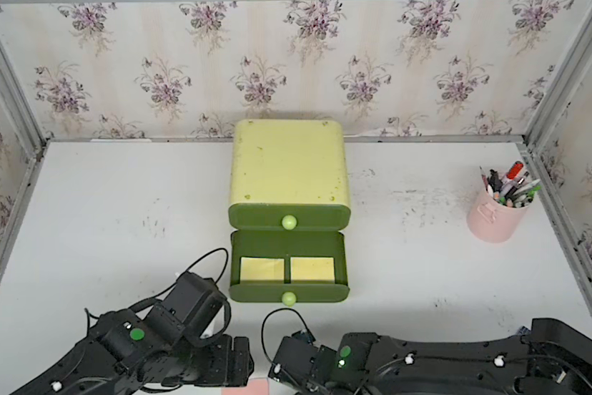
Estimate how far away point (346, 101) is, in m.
1.21
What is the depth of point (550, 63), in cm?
112.1
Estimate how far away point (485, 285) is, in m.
1.02
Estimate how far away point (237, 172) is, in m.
0.88
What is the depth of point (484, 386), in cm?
48.7
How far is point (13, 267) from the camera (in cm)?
103.0
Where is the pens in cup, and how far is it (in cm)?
(515, 187), 101.5 cm
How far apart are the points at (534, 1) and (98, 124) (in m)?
0.97
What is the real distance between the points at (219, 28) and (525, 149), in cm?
78.4
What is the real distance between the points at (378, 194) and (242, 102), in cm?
36.9
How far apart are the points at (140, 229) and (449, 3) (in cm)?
76.7
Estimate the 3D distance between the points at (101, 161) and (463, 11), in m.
0.86
